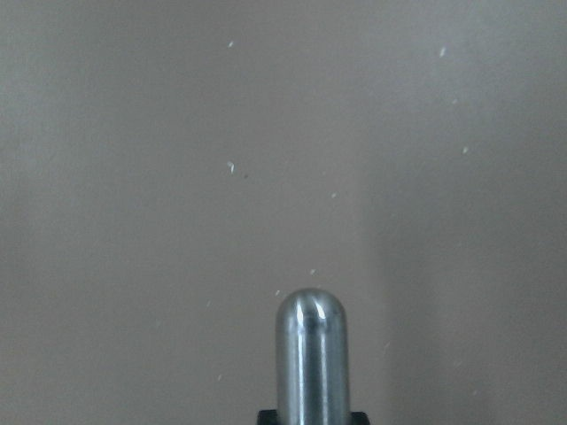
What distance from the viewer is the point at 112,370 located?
259 millimetres

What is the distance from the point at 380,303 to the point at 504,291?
0.271 ft

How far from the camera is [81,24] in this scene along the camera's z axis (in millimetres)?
315

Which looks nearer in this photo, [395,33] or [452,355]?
[452,355]

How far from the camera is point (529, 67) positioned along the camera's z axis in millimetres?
308

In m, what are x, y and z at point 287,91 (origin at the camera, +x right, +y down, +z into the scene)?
(0.003, -0.091, 0.303)

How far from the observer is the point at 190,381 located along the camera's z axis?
0.847 feet

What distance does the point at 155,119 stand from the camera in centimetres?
29.8

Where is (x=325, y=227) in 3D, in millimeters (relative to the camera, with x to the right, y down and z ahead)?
(28, 9, 280)

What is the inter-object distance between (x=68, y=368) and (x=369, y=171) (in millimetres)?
236

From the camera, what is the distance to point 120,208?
11.14 inches

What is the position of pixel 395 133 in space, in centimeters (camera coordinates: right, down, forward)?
(8.0, -5.9, 29.6)

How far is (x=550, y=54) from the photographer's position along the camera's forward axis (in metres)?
0.311

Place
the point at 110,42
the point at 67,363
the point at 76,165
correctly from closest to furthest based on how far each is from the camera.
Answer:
the point at 67,363 → the point at 76,165 → the point at 110,42

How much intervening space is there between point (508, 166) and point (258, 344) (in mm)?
213

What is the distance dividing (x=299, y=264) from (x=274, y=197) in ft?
0.163

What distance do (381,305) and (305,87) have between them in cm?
16.5

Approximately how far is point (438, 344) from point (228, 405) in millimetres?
138

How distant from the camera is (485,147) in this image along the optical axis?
29.4 centimetres

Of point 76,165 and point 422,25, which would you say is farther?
point 422,25

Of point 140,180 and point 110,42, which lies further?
point 110,42

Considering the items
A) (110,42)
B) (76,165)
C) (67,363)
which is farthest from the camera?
(110,42)

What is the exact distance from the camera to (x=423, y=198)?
28.5cm
